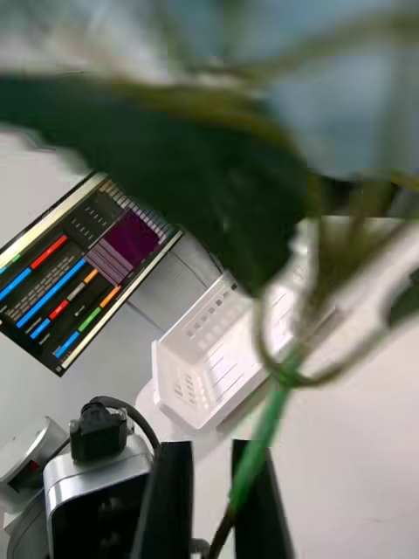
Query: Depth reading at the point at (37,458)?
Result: About 10.3in
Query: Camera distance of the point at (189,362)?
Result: About 31.8in
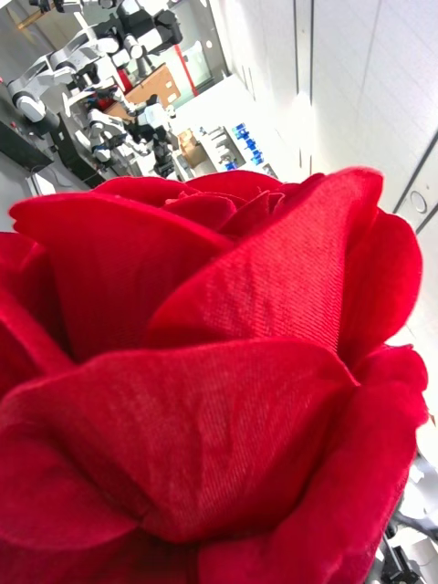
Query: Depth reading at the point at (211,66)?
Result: About 256.2in
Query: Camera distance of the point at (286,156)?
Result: About 235.5in
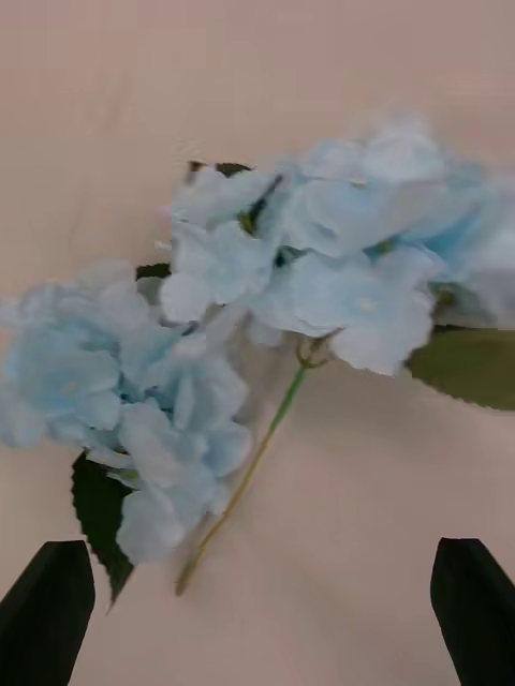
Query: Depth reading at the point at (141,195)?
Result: About 10.4in
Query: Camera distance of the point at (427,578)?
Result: About 9.3in
